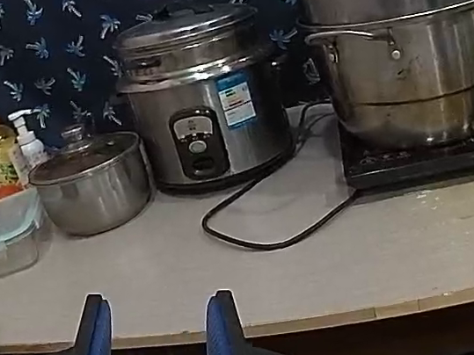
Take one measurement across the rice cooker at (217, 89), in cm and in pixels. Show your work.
Physical span ≈ 23.2 cm
Edge pixels: (135, 124), (275, 66)
Apparent span = sqrt((275 - 135)^2 + (124 - 66)^2) = 152 px
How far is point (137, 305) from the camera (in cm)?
61.7
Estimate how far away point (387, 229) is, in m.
0.584
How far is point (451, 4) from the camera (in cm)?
53.8
